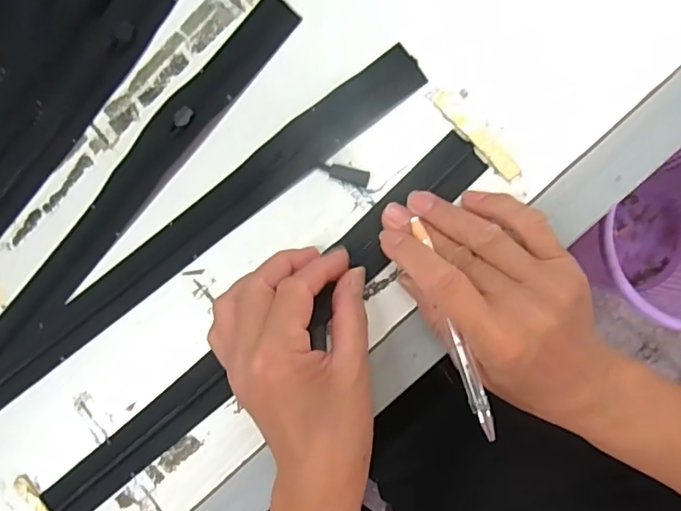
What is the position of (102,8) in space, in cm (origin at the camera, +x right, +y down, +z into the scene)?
(-15.0, -15.3, 32.8)

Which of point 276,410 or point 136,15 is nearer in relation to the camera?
point 276,410

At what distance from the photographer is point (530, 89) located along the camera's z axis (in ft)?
1.034

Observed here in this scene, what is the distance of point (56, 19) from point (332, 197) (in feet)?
0.673

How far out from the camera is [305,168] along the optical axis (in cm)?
32.5

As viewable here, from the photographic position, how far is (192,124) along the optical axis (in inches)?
12.91

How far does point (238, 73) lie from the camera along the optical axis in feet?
1.096

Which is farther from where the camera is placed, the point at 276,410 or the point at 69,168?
the point at 69,168

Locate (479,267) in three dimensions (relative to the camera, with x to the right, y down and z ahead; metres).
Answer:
(0.073, 0.008, 0.282)

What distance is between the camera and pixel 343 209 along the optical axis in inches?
12.57

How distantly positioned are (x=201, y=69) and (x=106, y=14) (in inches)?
2.65

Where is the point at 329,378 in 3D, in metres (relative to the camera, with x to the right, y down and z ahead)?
(-0.006, 0.064, 0.261)

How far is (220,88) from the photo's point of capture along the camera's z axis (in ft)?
1.089

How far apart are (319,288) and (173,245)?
112 millimetres

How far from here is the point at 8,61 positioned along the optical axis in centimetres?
32.6

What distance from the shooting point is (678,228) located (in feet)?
3.144

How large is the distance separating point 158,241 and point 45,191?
9.0cm

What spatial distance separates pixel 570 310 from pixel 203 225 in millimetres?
218

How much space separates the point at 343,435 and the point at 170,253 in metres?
0.163

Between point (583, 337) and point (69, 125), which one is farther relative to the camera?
point (69, 125)

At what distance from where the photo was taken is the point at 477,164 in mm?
313
